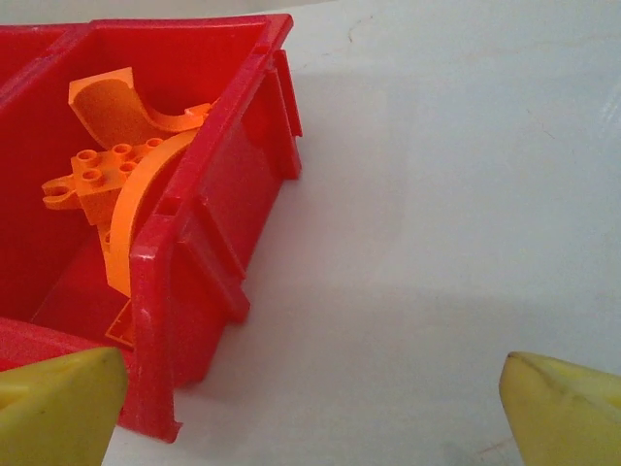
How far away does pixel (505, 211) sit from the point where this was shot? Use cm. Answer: 18.7cm, roughly.
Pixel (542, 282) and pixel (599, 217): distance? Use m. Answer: Estimated: 0.048m.
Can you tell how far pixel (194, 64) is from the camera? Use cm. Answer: Looks like 20.6cm.
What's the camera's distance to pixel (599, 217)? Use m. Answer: That's 0.177m.
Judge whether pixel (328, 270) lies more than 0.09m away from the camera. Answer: Yes
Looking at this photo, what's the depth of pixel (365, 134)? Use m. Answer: That's 0.237m.
